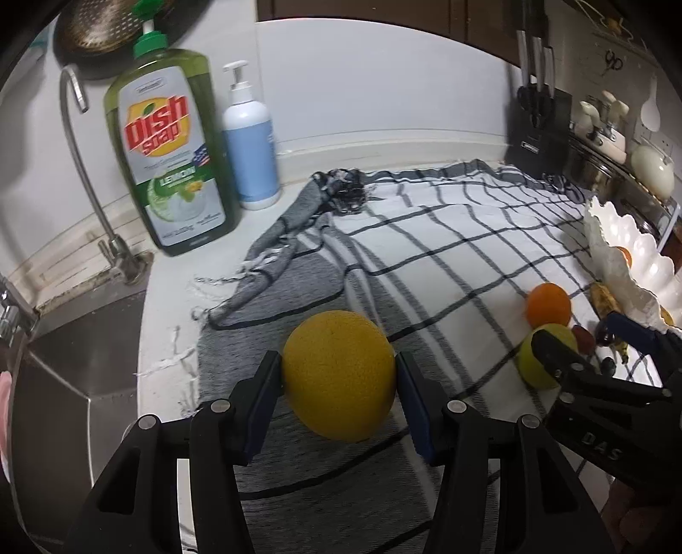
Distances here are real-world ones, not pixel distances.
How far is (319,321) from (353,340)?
18 mm

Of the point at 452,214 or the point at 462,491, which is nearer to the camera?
the point at 462,491

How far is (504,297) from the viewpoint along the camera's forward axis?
20.4cm

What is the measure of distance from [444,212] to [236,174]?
0.816 ft

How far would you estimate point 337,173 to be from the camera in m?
0.29

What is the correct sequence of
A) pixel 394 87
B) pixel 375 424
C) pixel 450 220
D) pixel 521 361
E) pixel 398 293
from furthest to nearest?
pixel 394 87
pixel 450 220
pixel 398 293
pixel 521 361
pixel 375 424

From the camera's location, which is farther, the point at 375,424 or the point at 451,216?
the point at 451,216

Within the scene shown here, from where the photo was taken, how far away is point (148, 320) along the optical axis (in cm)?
19.7

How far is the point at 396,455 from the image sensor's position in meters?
0.13

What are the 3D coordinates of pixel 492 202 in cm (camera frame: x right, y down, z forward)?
(22.6, -12.7, 32.0)

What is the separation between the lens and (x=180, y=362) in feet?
0.56

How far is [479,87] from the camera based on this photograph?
333 mm

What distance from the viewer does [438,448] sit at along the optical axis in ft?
0.19

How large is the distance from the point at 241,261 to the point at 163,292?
3.53 inches

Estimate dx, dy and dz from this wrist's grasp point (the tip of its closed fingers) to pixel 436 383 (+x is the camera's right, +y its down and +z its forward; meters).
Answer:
(0.036, -0.001, -0.045)

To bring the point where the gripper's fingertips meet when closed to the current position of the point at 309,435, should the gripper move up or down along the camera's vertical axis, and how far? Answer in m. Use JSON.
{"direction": "down", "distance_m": 0.051}

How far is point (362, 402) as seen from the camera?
92 millimetres

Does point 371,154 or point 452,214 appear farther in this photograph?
point 371,154

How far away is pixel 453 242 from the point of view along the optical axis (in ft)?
0.84

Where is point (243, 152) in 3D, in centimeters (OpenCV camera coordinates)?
(-10.4, -15.0, 24.6)

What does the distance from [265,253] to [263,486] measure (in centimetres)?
18.6

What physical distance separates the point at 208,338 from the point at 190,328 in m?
0.03

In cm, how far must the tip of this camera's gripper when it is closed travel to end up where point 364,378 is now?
3.8

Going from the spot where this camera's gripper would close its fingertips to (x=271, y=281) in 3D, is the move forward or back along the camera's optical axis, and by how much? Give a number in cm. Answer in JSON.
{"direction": "forward", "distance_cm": 8.5}

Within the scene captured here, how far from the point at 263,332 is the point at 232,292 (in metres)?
0.05

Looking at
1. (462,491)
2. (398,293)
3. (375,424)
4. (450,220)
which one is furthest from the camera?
(450,220)

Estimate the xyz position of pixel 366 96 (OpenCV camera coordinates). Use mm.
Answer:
(42, -285, 308)
